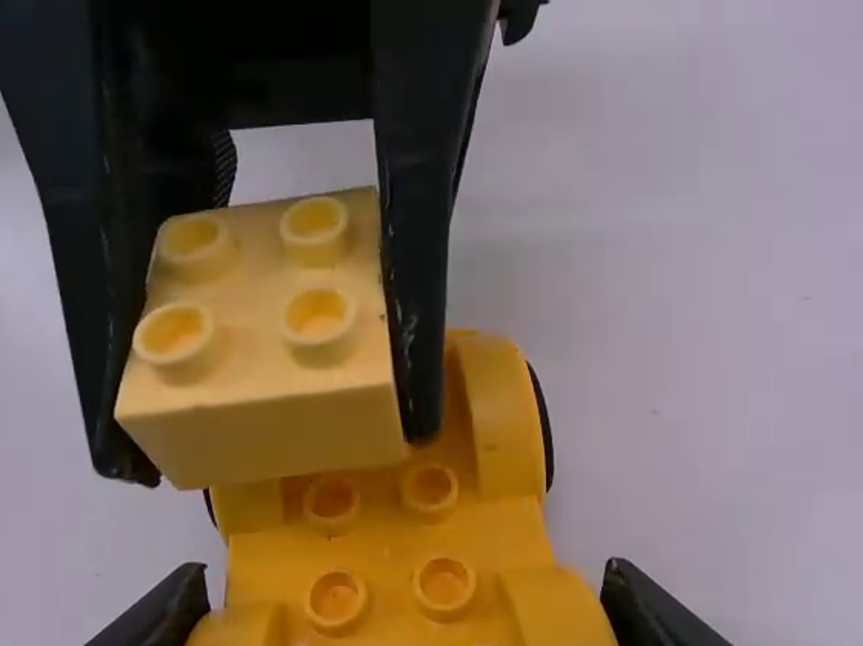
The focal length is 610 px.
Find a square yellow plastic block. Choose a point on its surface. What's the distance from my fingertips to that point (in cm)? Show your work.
Where the fingertips would meet: pixel (410, 597), depth ≈ 9.5 cm
Square yellow plastic block: pixel (259, 377), depth ≈ 7.1 cm
Ahead = object depth - fingertip depth = 7.1 - 9.5 = -2.4 cm
Right of the fingertips ≈ -1.8 cm
Down from the fingertips ≈ -3.5 cm
Straight-line distance = √(ahead² + right² + down²) = √((-2.4)² + (-1.8)² + (-3.5)²) = 4.6 cm
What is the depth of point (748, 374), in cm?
13.8
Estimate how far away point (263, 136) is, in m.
0.24
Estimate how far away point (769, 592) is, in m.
0.11
